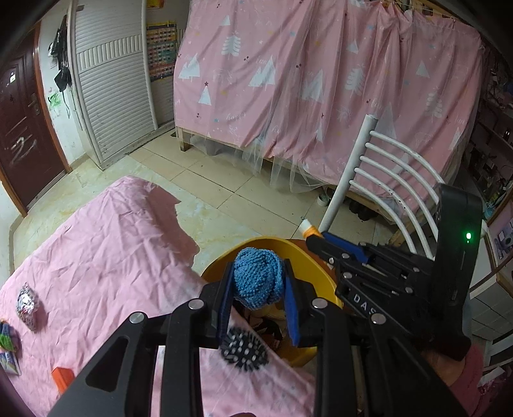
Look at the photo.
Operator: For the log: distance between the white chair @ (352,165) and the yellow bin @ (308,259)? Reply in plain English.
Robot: Best guess: 11 inches.
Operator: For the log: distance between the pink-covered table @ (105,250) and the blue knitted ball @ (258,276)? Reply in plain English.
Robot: Best guess: 8 inches.
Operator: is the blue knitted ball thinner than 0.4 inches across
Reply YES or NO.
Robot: NO
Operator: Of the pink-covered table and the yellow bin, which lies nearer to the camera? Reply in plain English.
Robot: Going with the pink-covered table.
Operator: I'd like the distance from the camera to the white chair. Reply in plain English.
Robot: I'd estimate 17 inches.
